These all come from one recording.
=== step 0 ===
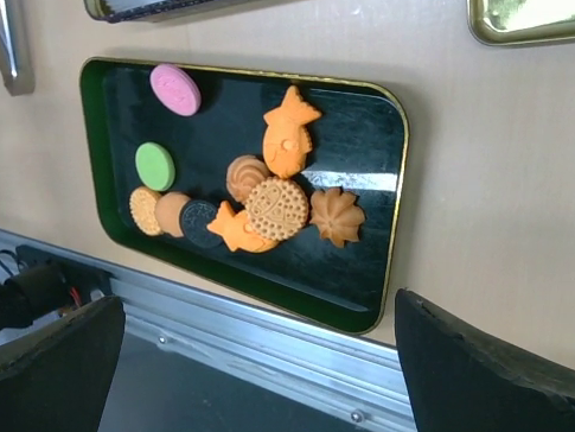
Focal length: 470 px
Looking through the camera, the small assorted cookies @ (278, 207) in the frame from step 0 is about 13.8 in away.
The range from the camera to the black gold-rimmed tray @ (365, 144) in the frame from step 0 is 12.5 in.
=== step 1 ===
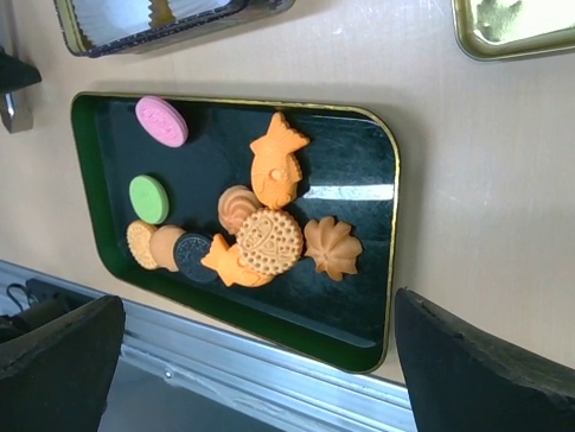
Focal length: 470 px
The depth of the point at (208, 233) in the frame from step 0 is 15.7 in.
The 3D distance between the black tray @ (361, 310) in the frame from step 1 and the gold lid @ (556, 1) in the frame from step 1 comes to 8.1 in.
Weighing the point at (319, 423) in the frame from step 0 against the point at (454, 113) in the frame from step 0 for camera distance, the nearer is the point at (454, 113) in the frame from step 0.
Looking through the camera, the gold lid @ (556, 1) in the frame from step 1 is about 8.4 in away.
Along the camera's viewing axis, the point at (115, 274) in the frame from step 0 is 21.3 in out.
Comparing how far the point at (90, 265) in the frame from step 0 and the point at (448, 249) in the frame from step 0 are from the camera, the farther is the point at (90, 265) in the frame from step 0.
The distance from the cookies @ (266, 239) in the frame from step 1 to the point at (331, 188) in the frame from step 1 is 2.3 in.
